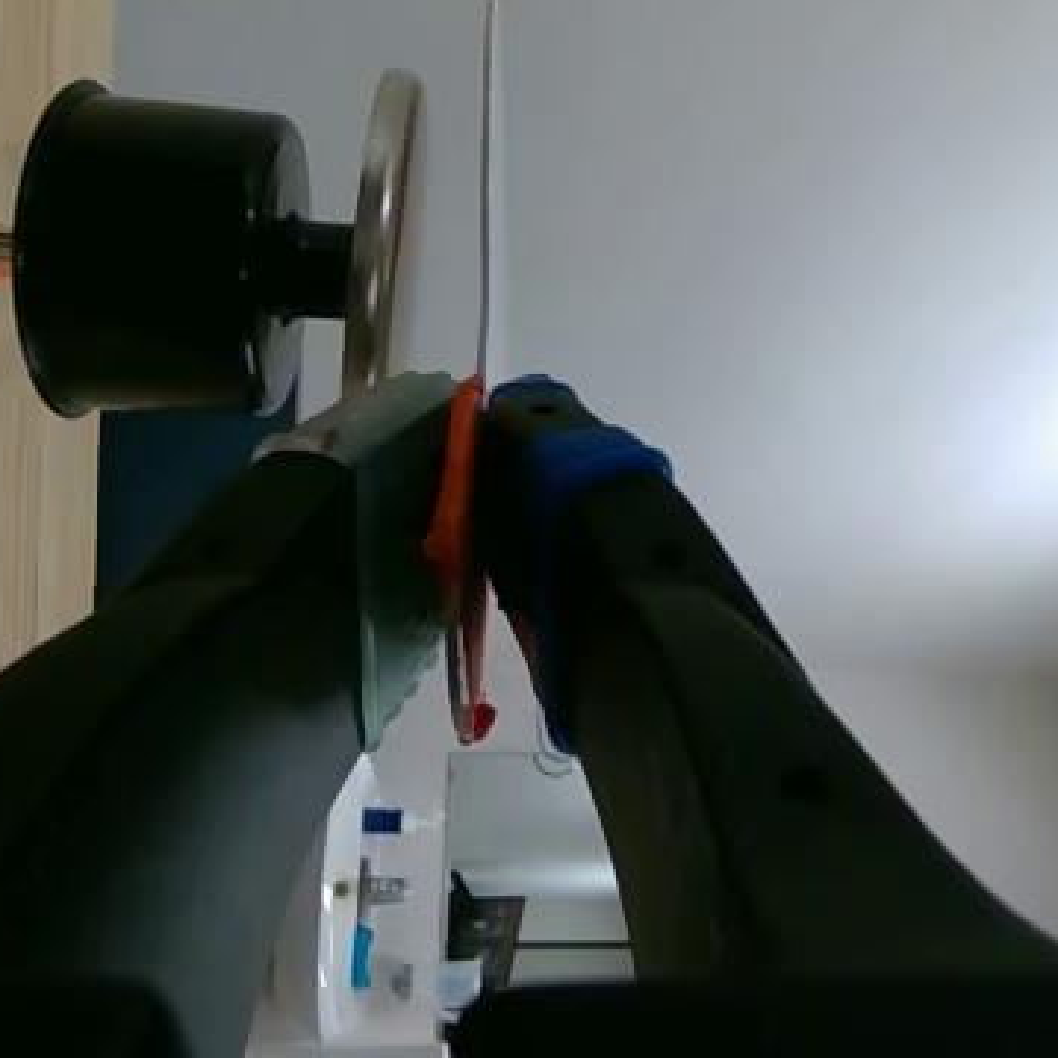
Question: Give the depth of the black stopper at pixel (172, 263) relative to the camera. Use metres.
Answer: Approximately 0.122 m.

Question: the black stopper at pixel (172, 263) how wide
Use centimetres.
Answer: Probably around 3.5 cm.

